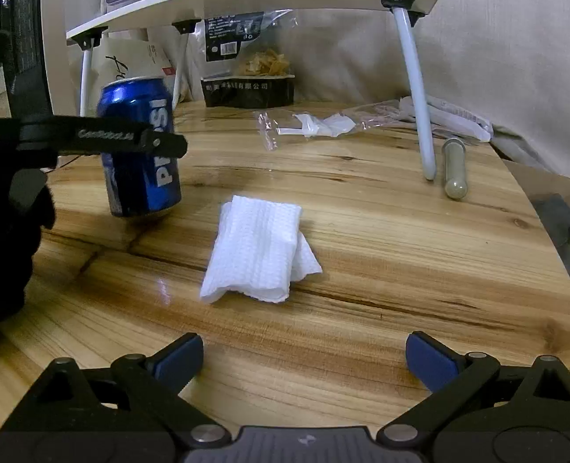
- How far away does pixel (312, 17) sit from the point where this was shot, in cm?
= 55.5
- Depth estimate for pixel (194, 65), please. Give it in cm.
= 71.9
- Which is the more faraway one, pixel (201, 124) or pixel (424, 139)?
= pixel (201, 124)
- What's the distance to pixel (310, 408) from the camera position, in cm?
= 12.5
